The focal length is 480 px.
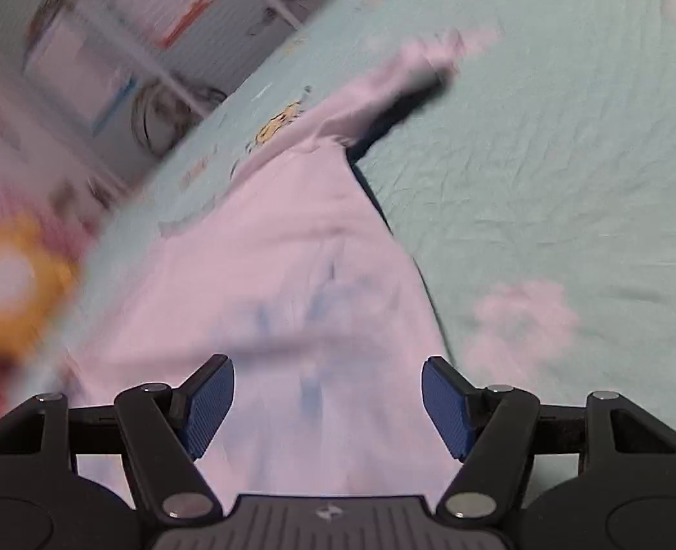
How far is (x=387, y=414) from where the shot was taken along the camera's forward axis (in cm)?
18.8

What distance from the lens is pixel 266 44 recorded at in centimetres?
214.8

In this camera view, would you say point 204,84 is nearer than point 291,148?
No

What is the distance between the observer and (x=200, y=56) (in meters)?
2.17

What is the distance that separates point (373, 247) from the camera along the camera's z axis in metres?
0.27

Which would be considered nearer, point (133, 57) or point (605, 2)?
point (605, 2)

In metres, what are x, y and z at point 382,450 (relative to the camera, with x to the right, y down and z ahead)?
(0.017, 0.068, 0.178)

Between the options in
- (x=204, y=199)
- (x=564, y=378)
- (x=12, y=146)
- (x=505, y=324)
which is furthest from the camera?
(x=12, y=146)

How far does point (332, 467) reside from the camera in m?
0.19

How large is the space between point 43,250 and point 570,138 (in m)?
1.58

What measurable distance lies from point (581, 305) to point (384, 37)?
1.836ft

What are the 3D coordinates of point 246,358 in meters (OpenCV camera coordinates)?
(-0.059, 0.054, 0.305)

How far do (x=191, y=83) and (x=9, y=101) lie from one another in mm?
1077

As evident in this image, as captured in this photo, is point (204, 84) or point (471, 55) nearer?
point (471, 55)

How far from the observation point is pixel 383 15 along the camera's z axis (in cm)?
69.6

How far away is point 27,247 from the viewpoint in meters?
1.33

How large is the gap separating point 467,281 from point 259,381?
137 millimetres

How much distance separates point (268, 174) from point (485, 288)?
13.87 inches

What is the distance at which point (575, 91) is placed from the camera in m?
0.24

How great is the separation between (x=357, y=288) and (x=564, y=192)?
11.9 cm

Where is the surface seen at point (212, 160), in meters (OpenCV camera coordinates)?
(-0.242, -0.220, 0.891)

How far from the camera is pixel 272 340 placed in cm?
29.6

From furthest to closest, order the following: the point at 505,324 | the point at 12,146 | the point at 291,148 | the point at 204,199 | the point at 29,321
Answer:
1. the point at 12,146
2. the point at 29,321
3. the point at 204,199
4. the point at 291,148
5. the point at 505,324
